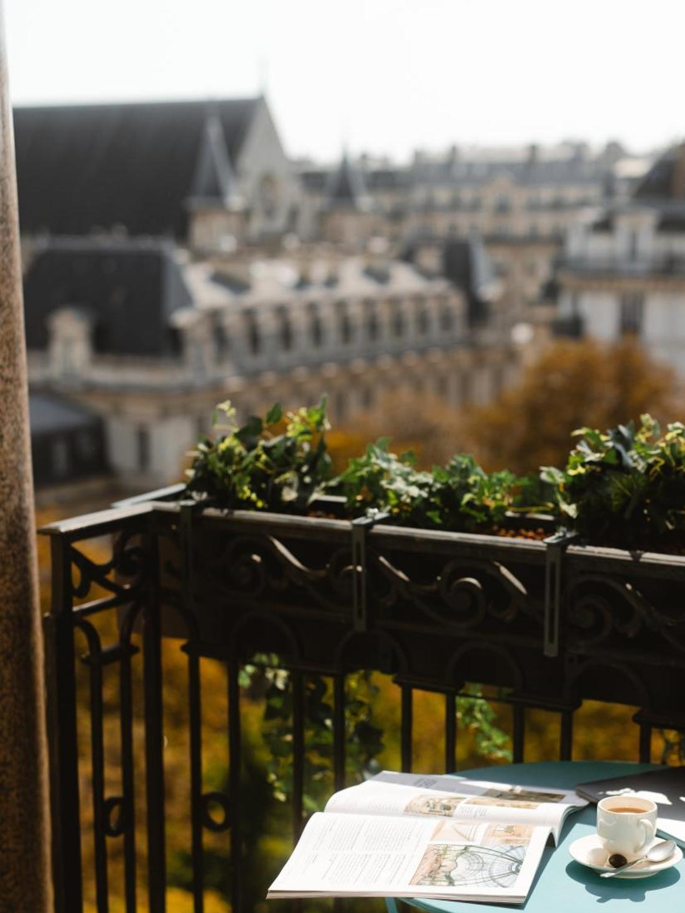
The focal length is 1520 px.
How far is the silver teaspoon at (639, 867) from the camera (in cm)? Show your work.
Opposite edges: (600, 877), (676, 843)
Physical size across the view ≈ 13.0 cm
Size in the image = √((676 - 600)² + (877 - 843)²) = 83 px
Distance from the camera = focal length · physical size / size in the image = 1520 · 13.0 / 83 = 238.1 cm
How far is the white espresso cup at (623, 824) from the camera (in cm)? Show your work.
Opposite edges: (627, 794), (627, 863)
Physical size across the view ≈ 10.6 cm
Size in the image = 863 - 794 = 69 px
Distance from the camera = focal length · physical size / size in the image = 1520 · 10.6 / 69 = 233.5 cm
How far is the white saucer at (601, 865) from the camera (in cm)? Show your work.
Opposite edges: (568, 850), (682, 858)
Physical size across the view ≈ 17.7 cm
Size in the image = √((682 - 568)² + (858 - 850)²) = 114 px
Distance from the camera = focal length · physical size / size in the image = 1520 · 17.7 / 114 = 236.0 cm
